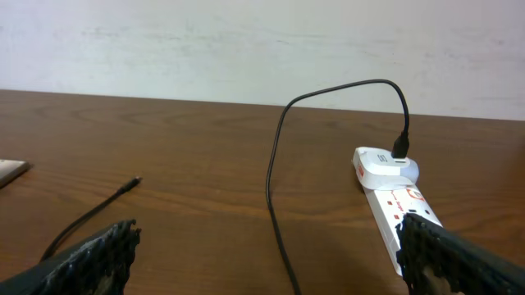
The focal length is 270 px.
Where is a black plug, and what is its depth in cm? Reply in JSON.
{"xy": [399, 150], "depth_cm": 34.8}
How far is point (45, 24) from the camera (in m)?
0.566
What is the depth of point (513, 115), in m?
0.588
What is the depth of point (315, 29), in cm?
52.4
